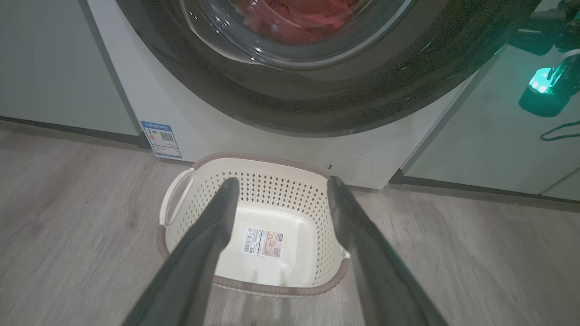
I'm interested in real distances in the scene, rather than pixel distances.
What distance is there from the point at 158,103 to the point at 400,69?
461 mm

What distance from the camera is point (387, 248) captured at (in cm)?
6.6

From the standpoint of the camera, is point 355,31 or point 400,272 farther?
point 355,31

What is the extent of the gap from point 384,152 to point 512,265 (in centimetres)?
47.3

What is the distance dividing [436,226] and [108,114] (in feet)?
2.91

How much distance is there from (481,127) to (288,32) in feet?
1.43

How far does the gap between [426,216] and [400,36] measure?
19.87 inches

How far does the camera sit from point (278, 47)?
1.279ft

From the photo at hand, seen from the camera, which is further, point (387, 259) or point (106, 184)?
point (106, 184)

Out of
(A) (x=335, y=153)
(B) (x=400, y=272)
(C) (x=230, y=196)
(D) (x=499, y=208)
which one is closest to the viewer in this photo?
(B) (x=400, y=272)

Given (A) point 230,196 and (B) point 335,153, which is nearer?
(A) point 230,196

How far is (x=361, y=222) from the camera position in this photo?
7.6 centimetres

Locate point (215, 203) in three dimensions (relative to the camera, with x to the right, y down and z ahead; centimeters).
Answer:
(-3.0, 1.3, 9.0)

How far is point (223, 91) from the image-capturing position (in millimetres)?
380

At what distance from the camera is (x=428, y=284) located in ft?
1.62

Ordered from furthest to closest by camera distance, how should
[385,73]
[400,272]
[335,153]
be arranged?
[335,153] → [385,73] → [400,272]

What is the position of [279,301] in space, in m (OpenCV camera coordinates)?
(-0.021, 0.262, 0.439)

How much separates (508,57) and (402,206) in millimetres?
411

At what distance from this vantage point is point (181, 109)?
0.47 meters

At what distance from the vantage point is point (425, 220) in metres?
0.61

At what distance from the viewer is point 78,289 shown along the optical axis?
1.332 ft

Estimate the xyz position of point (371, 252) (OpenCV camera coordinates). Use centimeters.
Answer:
(2.5, 2.5, 6.7)

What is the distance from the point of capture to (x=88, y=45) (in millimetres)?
387
